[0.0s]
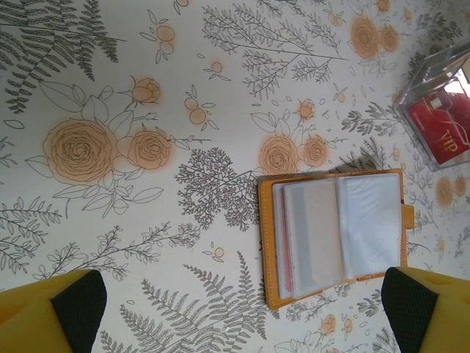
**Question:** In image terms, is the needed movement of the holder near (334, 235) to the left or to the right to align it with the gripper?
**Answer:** left

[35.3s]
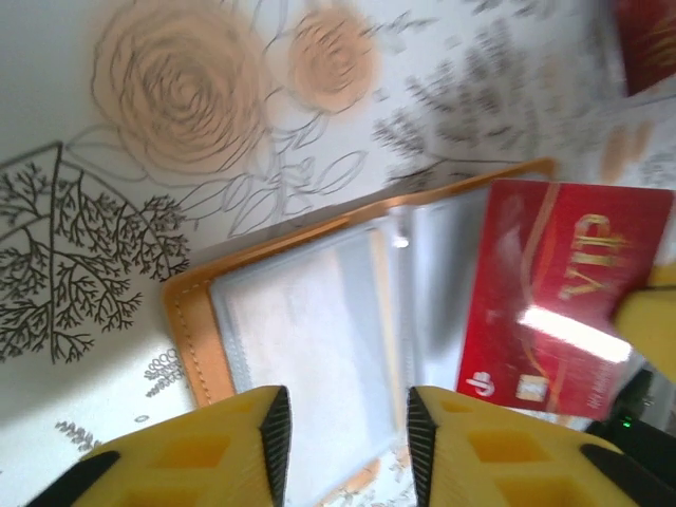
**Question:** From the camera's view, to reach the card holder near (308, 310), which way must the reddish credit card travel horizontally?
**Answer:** left

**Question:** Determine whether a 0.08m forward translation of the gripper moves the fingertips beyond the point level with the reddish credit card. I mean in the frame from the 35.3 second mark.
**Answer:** yes

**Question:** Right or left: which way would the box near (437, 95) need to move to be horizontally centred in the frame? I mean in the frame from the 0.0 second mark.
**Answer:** left

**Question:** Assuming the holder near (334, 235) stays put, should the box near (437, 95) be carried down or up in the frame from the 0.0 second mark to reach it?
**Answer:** down

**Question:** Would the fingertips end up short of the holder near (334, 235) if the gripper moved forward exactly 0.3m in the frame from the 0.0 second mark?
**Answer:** no

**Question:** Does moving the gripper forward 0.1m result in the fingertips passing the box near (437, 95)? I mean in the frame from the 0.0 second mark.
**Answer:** no

